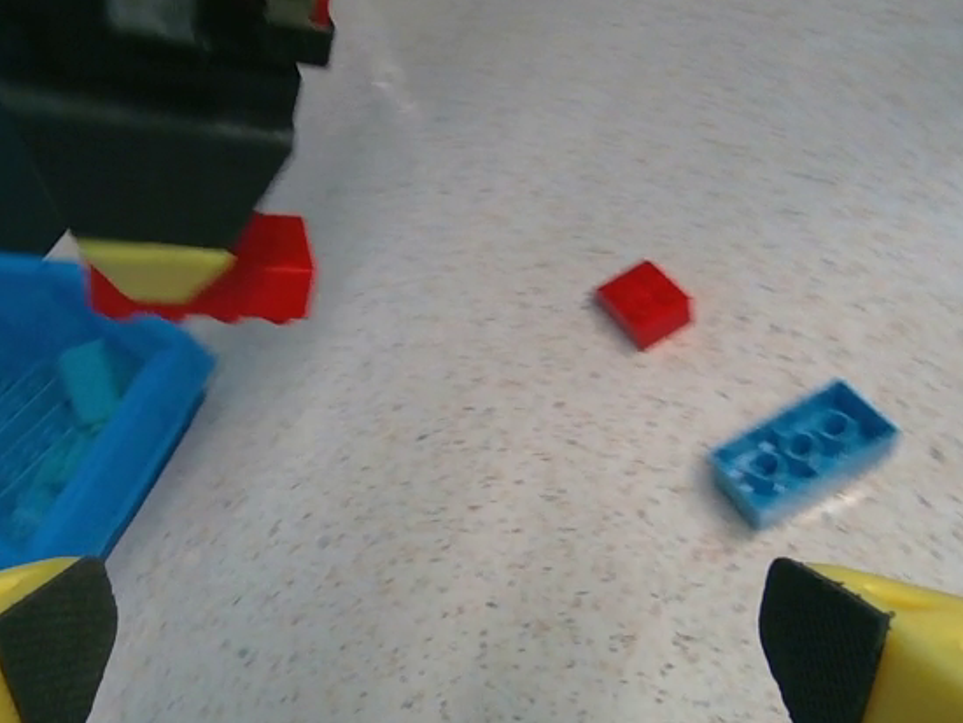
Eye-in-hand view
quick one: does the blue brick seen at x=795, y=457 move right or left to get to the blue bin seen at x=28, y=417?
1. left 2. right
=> 1
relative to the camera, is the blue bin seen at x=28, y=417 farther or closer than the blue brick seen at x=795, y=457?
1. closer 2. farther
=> 2
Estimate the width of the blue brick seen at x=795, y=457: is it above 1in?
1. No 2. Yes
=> 2
